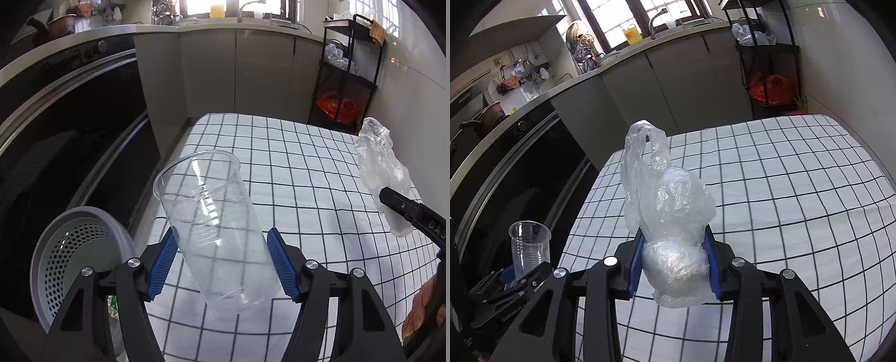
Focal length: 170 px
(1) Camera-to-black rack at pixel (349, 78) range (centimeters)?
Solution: 50.8
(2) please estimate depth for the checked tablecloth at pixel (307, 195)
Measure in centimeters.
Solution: 27.2
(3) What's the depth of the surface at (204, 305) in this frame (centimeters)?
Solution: 16.2
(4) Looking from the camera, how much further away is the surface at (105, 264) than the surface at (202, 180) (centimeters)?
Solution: 19.3
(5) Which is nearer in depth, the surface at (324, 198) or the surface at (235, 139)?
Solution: surface at (324, 198)
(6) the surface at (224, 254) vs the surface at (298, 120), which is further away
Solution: surface at (298, 120)
